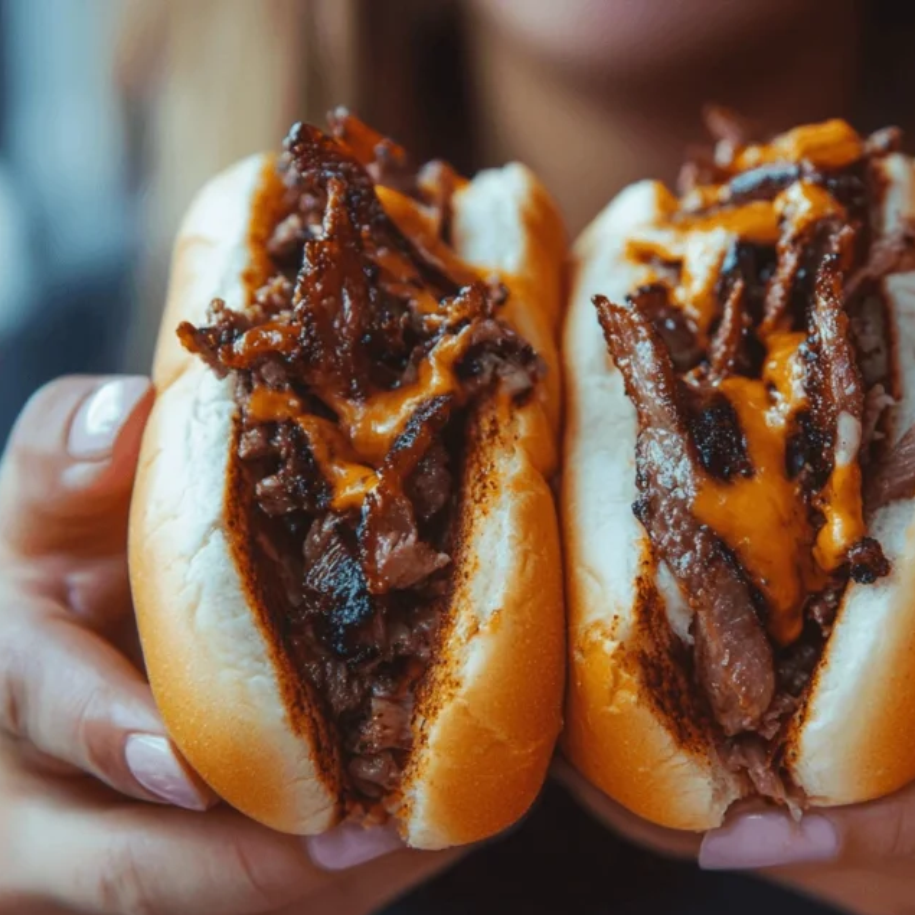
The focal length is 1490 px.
- Planning a pinch grasp: is the cheesesteak sandwich at (360, 489) narrower than the 170mm finger gap? (yes/no)
- yes
- What's the range from the camera to the cheesesteak sandwich at (360, 489) in mm? Tell me briefly.
- The cheesesteak sandwich at (360, 489) sits about 254mm away.
